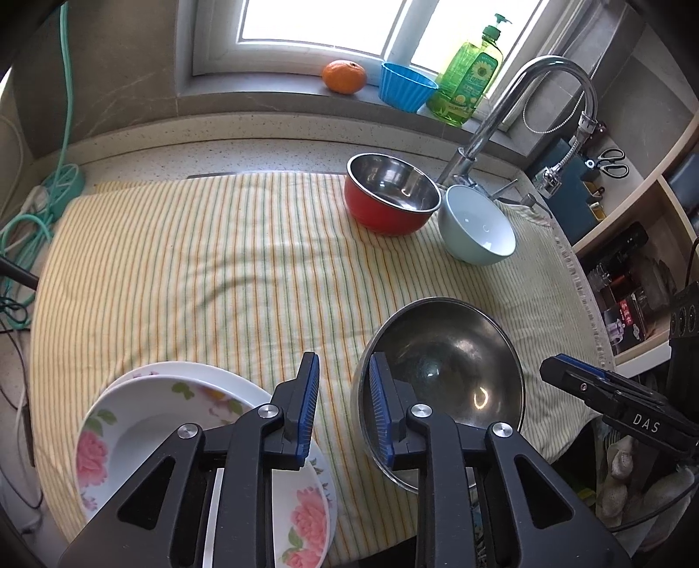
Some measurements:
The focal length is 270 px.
The camera is separated from the spot at pixel [406, 108] by 39.5 cm.
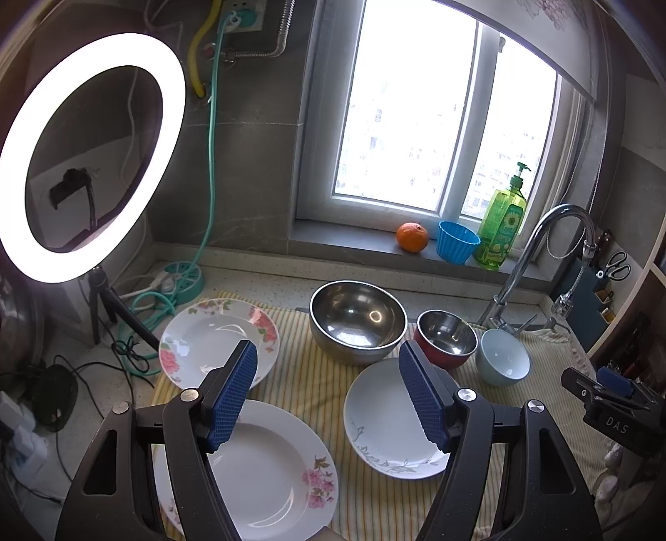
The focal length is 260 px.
The camera is separated from the spot at pixel [332, 60] by 40.2 cm.
